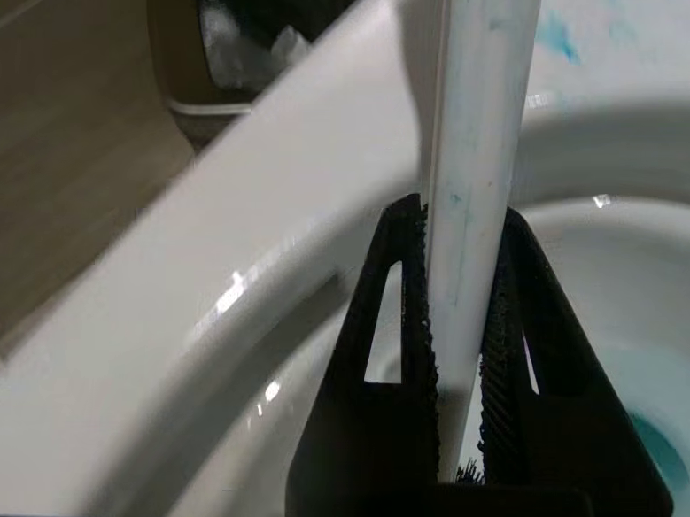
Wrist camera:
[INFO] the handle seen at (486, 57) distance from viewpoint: 7.6 centimeters
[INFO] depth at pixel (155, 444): 17.5 centimeters
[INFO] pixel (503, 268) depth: 9.9 centimeters
